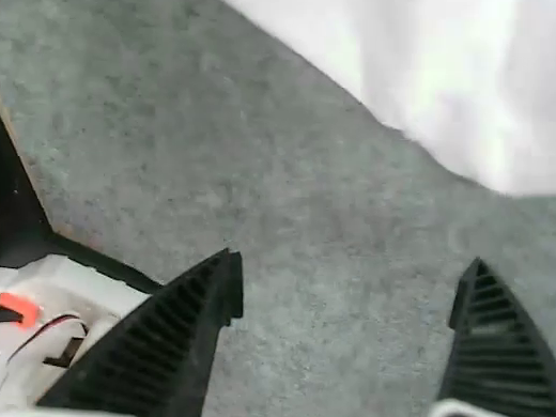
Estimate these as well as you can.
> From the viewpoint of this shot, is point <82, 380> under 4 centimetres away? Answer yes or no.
no
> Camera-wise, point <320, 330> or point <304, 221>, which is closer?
point <304, 221>
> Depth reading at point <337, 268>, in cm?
21 centimetres
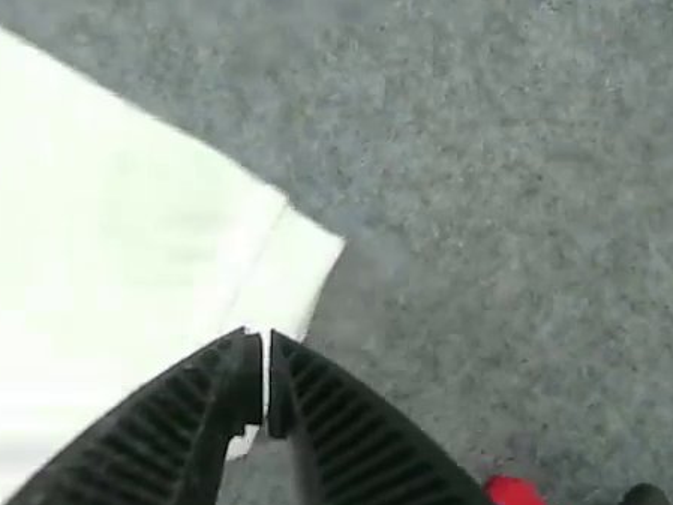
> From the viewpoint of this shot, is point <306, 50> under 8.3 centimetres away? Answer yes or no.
no
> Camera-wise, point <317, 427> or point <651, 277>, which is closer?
point <317, 427>
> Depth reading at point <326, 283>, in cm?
19 centimetres
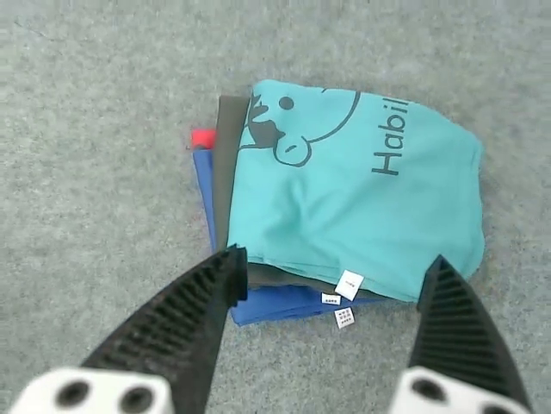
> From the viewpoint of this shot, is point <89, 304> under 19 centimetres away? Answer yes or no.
no
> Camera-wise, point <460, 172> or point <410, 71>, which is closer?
point <460, 172>
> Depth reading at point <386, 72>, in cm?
35 centimetres
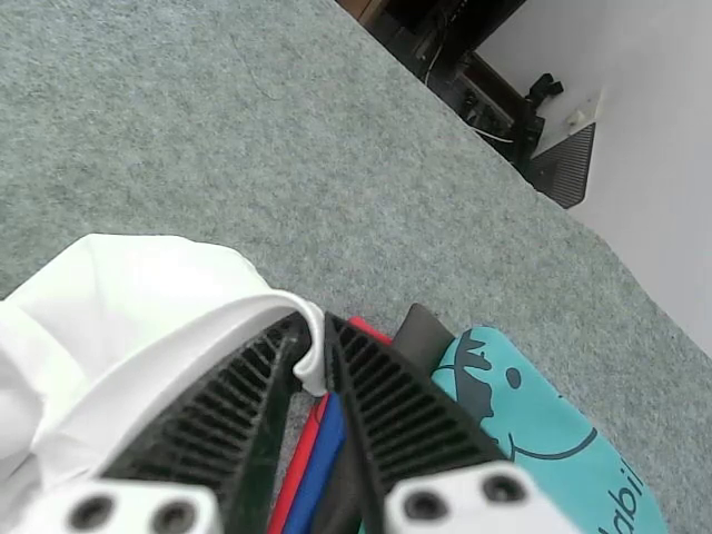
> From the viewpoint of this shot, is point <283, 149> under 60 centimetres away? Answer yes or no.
yes
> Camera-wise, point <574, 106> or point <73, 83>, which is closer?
point <73, 83>
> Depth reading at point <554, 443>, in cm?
24 centimetres
